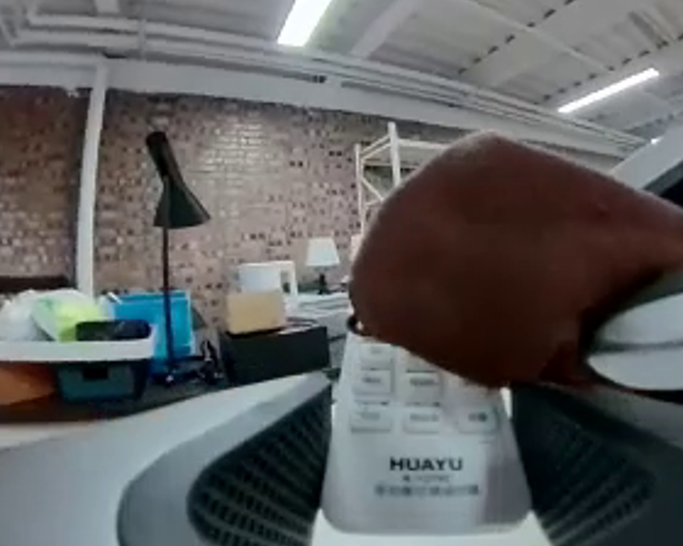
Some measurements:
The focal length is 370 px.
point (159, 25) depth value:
211 centimeters.
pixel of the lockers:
Not in the image.
